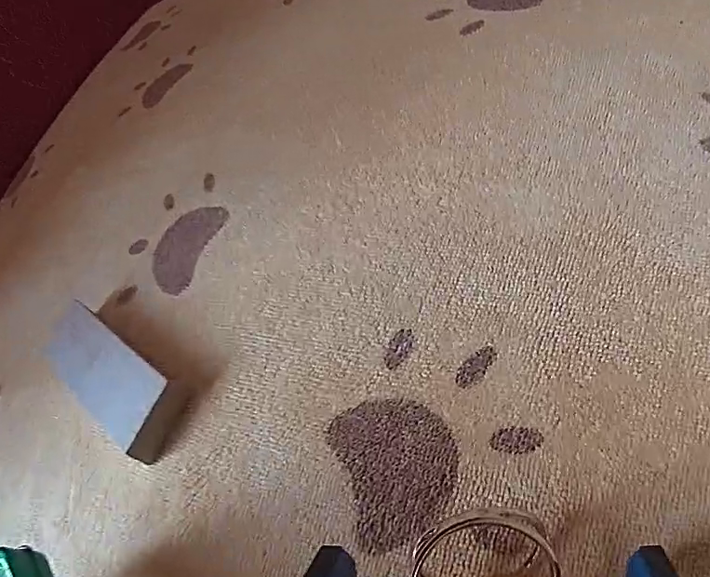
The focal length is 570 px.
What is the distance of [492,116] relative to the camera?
21.3cm

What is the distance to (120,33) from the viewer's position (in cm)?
49.6

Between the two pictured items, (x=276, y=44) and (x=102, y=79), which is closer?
(x=276, y=44)

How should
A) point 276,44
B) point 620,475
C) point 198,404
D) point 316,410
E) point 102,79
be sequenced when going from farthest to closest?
point 102,79 > point 276,44 > point 198,404 > point 316,410 > point 620,475

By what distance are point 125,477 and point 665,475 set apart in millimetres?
182

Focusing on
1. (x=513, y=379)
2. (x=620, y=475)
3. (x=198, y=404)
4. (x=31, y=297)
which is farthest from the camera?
(x=31, y=297)

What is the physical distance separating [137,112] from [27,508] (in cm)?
24.9

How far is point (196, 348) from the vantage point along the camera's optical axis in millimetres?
210

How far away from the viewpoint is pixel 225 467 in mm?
177

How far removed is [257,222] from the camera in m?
0.233

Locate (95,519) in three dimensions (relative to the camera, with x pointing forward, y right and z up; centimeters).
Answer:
(19.2, -10.4, -8.0)

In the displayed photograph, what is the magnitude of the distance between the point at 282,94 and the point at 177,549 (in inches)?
8.39

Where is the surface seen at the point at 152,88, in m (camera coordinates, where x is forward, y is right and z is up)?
(0.365, -0.144, 0.141)

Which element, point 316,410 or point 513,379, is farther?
point 316,410

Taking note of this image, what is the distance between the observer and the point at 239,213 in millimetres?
241

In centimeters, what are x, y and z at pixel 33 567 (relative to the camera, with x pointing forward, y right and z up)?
(14.6, -10.7, -7.7)

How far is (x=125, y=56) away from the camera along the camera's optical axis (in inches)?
17.45

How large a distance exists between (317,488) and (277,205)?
118 millimetres

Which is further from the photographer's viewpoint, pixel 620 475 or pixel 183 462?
pixel 183 462

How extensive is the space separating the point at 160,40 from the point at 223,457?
0.374m

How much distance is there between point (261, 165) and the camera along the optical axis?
0.254 m

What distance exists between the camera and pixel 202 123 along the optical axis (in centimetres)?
30.1
